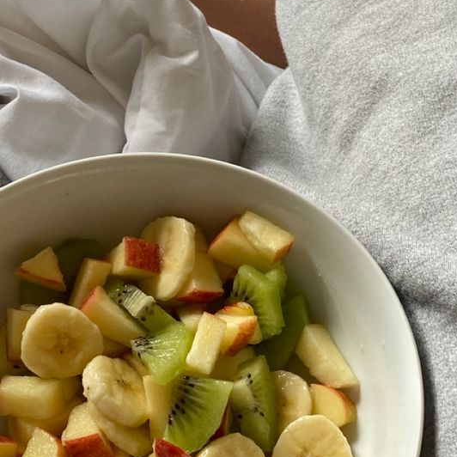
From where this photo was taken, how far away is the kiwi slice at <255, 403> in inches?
about 17.2 inches
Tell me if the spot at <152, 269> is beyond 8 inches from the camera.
yep
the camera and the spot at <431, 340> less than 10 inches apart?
nope
